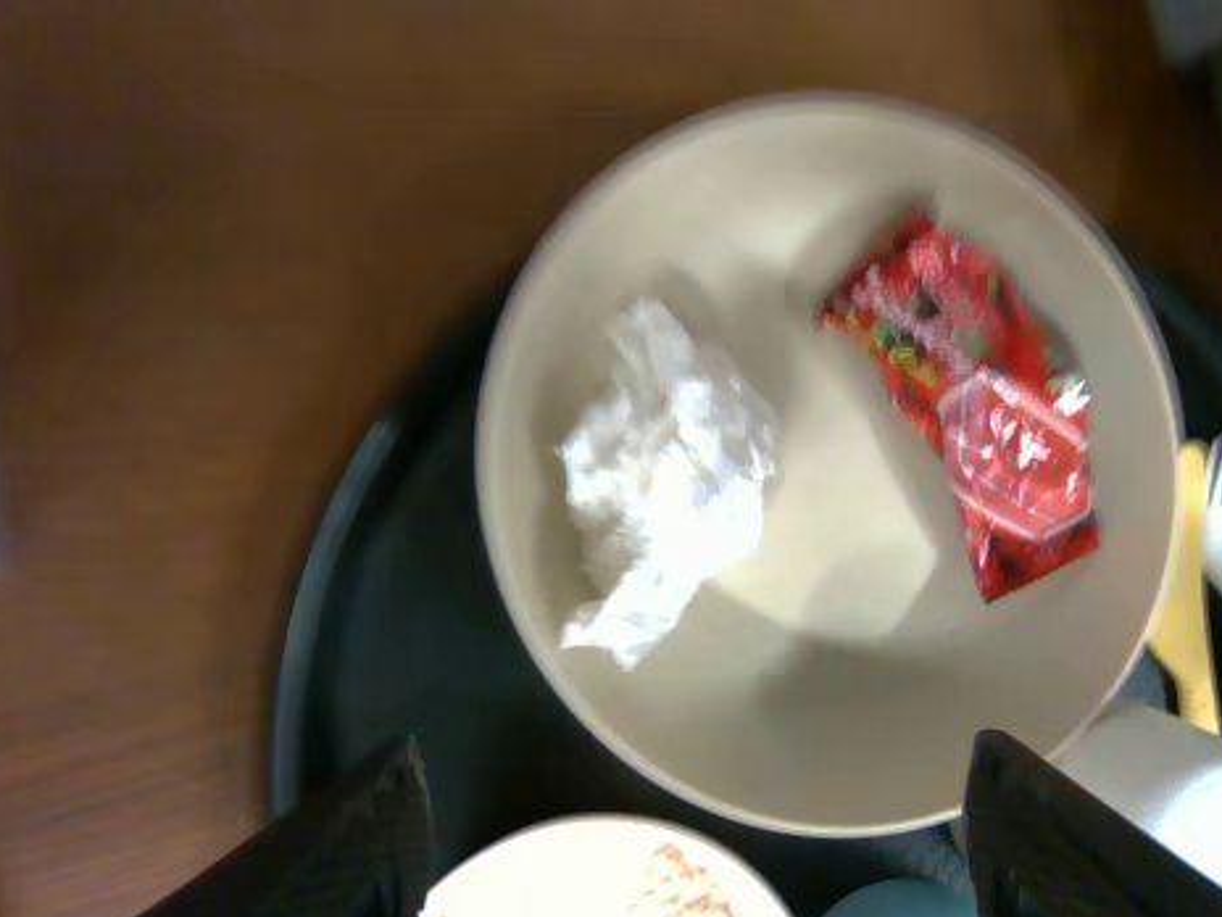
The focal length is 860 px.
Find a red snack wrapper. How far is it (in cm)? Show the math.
Location: (925, 301)
Endpoints: (885, 238), (1074, 558)
Size in pixels = sqrt((1074 - 885)^2 + (558 - 238)^2) = 372 px
Real size: about 12.0 cm
Distance from the camera = focal length * real size / size in pixels = 860 * 12.0 / 372 = 27.7 cm
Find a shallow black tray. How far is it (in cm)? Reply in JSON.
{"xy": [404, 660], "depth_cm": 25.7}
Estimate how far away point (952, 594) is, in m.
0.288
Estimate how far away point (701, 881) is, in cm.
22.7
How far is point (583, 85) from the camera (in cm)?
29.1
